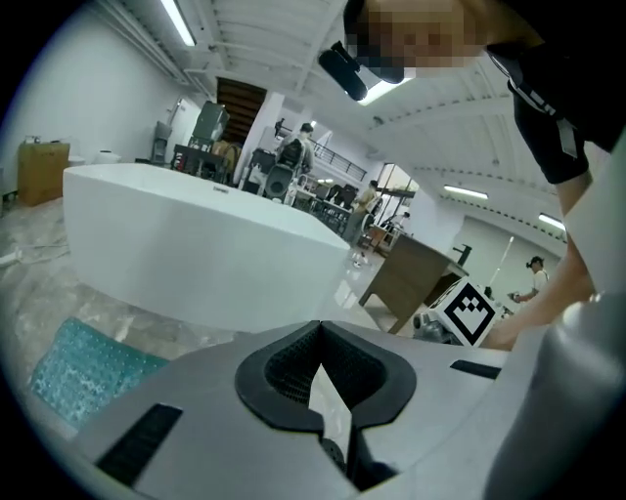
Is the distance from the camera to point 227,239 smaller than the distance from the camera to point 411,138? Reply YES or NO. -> YES.
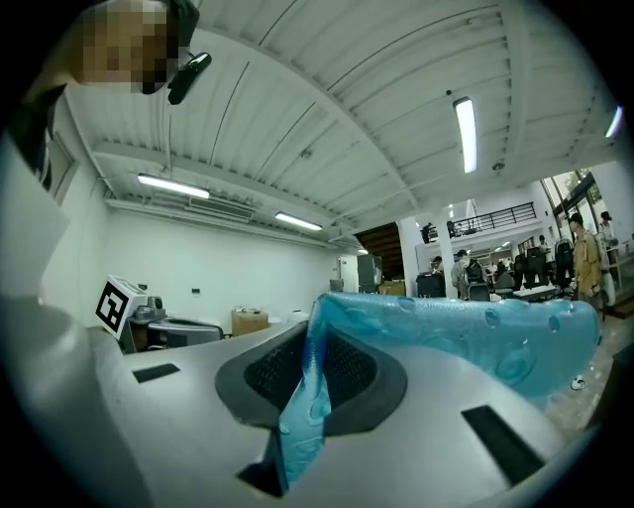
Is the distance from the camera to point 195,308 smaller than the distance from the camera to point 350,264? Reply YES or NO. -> YES.
